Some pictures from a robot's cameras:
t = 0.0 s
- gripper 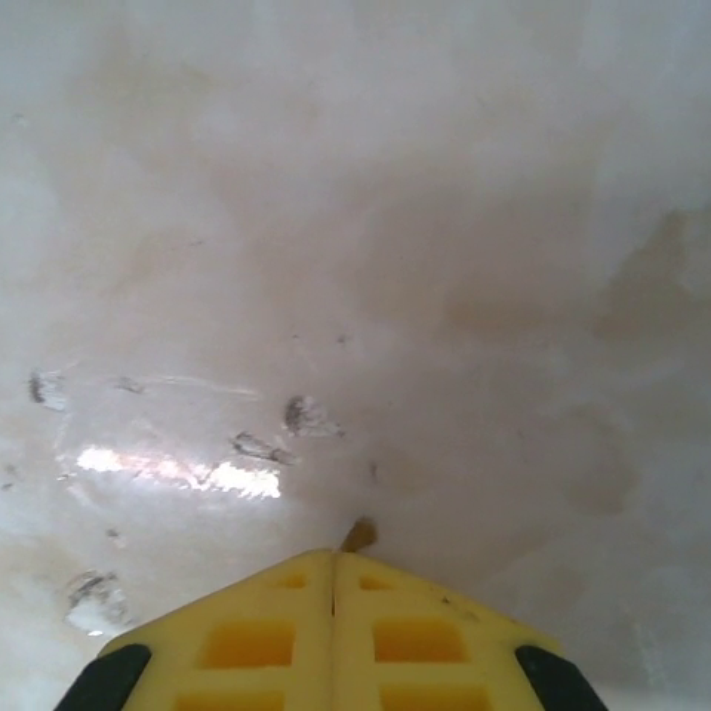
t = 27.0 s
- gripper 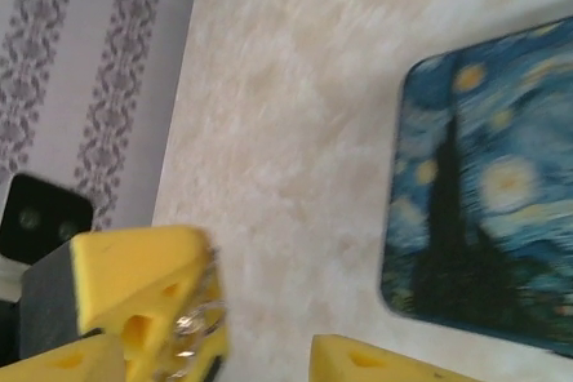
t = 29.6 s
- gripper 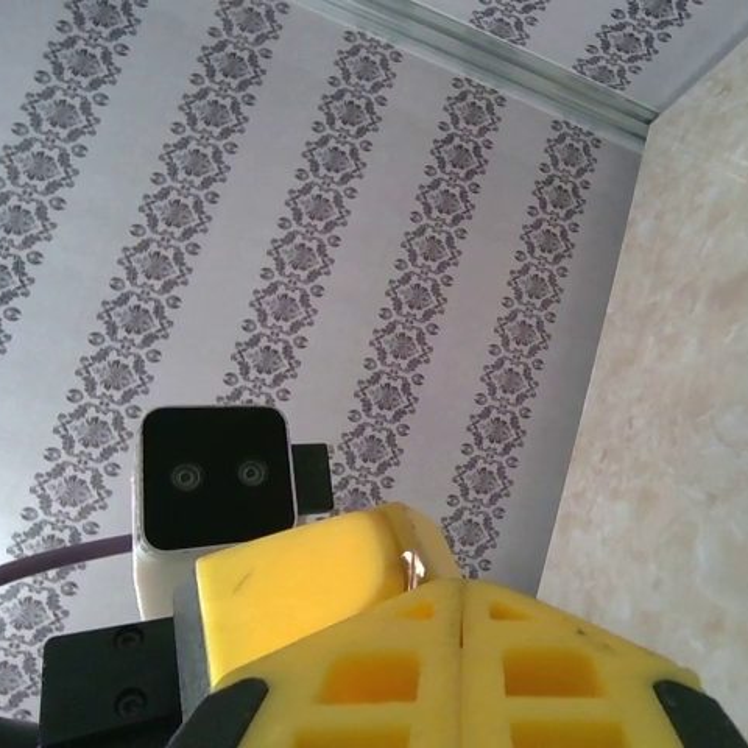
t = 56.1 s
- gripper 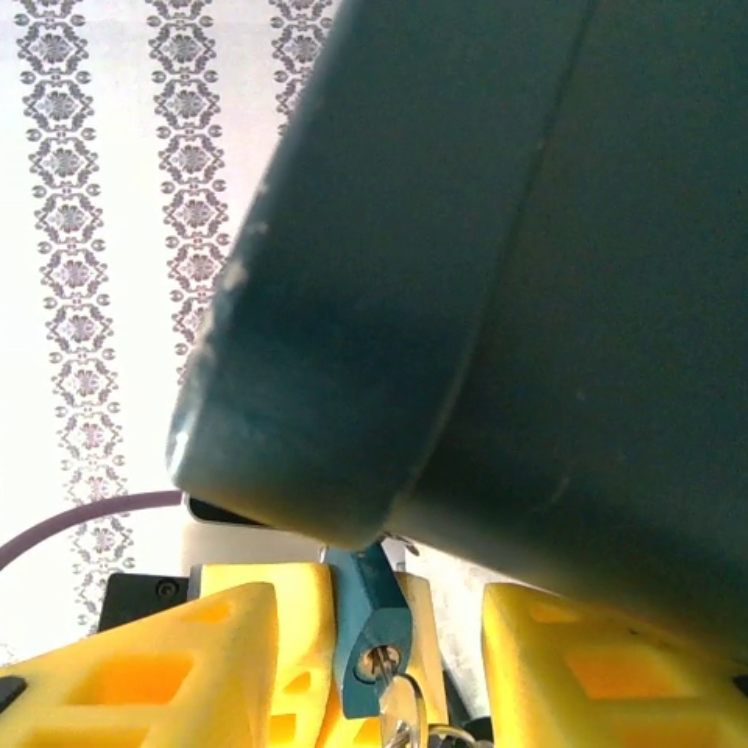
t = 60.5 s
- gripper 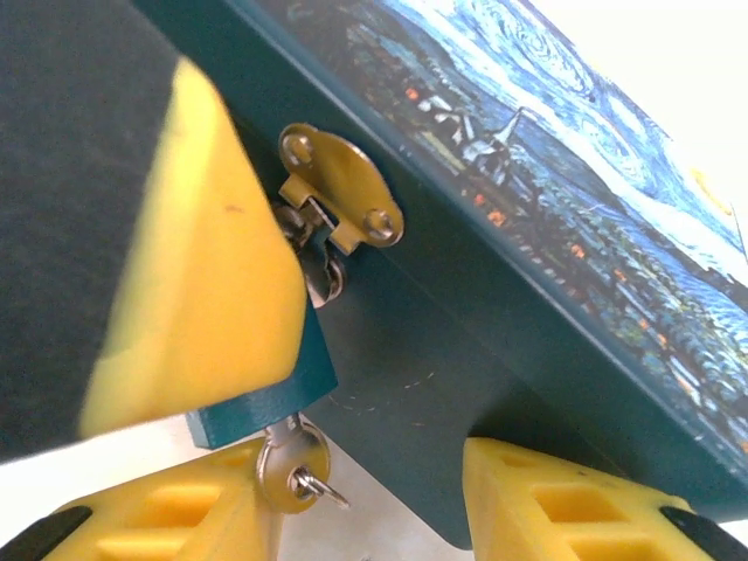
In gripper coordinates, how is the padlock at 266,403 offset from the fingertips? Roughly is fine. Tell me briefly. Move 1 inch left, 1 inch up and 1 inch back.
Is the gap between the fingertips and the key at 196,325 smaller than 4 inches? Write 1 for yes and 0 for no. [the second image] 1
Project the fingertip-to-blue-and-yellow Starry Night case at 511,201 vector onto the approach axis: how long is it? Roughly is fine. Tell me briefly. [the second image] Roughly 4 inches.
